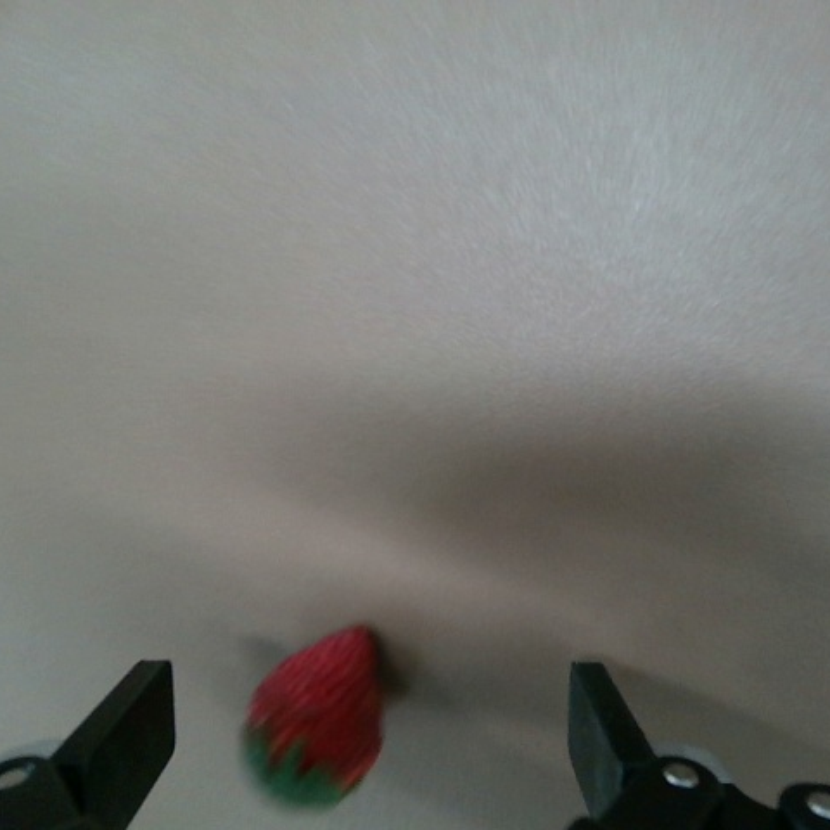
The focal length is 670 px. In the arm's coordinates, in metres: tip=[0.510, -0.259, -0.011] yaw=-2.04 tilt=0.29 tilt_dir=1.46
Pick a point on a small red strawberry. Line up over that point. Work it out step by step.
Small red strawberry: at (315, 709)
Spot straight below the gripper: (373, 675)
Error right in the picture ≈ -0.005 m
Error up in the picture ≈ 0.004 m
Picture right, in the arm's axes = (cos(yaw), sin(yaw)) = (cos(-2.04), sin(-2.04)) = (-0.452, -0.892)
Picture up, in the arm's axes = (-sin(yaw), cos(yaw)) = (0.892, -0.452)
Move = error right × picture right + error up × picture up = -0.005 × (-0.452, -0.892) + 0.004 × (0.892, -0.452) = (0.006, 0.003) m
Goal = tip + move = (0.510, -0.259) + (0.006, 0.003) = (0.516, -0.256) m
Distance to move = √(0.006² + 0.003²) = 0.007 m
Lined up already (within 0.02 m)? 0.007 < 0.02, so yes
